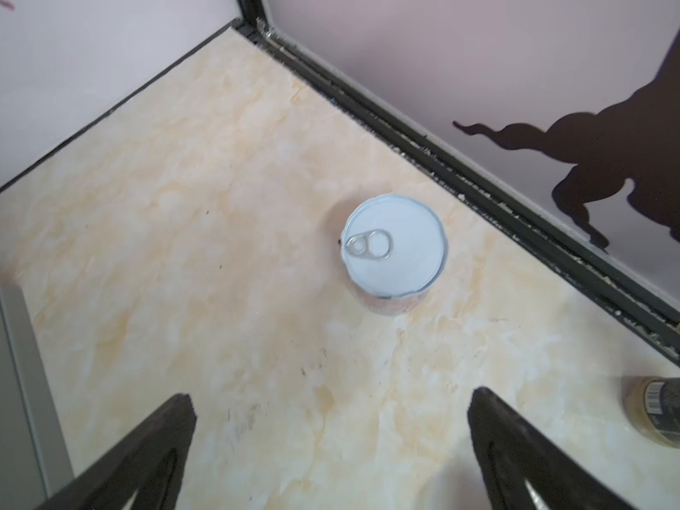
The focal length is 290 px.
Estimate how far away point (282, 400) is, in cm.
23.0
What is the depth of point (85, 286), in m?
0.295
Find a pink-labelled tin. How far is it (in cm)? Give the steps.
Pixel: (394, 236)
Edge pixels: (346, 270), (445, 236)
Size in pixels = √((445 - 346)² + (270 - 236)²) = 105 px
Real size ≈ 7.2 cm
Distance = focal length × real size / size in pixels = 290 × 7.2 / 105 = 19.9 cm
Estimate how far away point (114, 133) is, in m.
0.375
